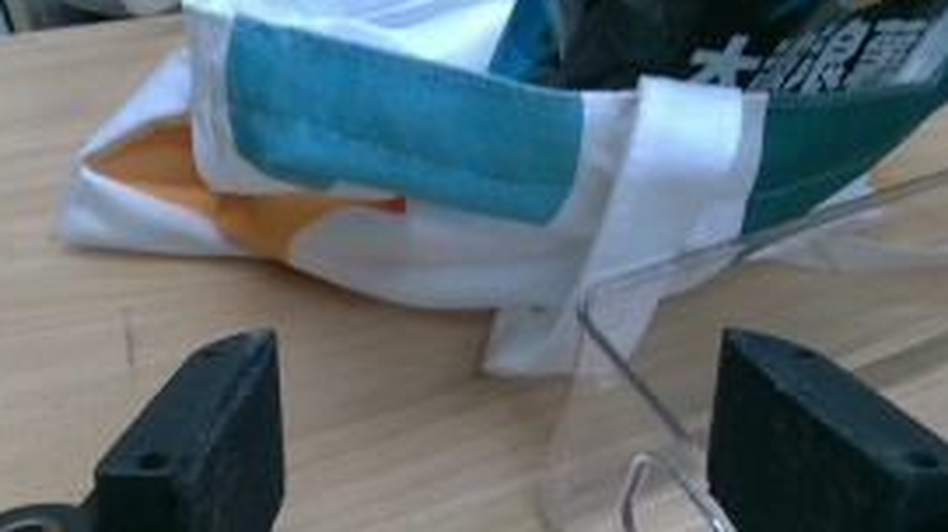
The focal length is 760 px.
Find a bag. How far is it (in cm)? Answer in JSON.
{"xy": [320, 145], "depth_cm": 19.0}
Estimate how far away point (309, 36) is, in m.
0.184
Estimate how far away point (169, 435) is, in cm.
7.5
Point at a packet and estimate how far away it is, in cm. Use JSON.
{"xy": [771, 5], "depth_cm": 18.6}
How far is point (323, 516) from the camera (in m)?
0.218
